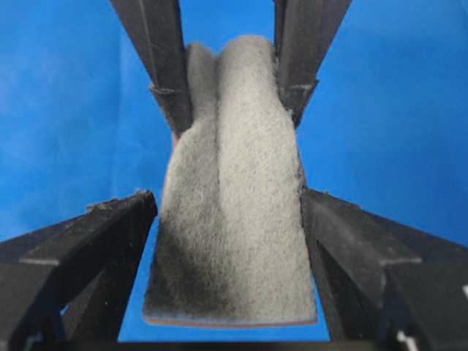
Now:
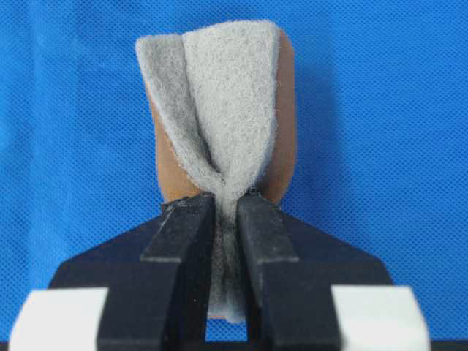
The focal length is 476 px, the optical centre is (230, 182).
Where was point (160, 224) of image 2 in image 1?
on the gripper
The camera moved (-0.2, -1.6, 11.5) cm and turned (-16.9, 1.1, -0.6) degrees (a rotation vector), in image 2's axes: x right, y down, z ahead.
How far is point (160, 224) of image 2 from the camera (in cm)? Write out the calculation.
In image 1: it moves with the camera, so can't triangulate
Estimated depth ~ 10.8 cm
